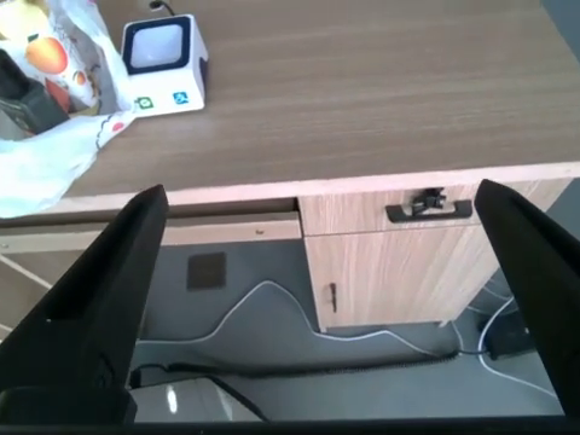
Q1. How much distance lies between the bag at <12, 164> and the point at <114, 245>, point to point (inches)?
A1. 15.5 inches

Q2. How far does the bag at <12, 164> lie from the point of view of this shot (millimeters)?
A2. 396 millimeters

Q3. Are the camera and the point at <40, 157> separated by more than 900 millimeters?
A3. no

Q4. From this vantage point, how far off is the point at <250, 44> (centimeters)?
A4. 56.7 centimeters

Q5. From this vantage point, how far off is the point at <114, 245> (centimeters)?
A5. 9.2 centimeters

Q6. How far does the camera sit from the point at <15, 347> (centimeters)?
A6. 6.8 centimeters

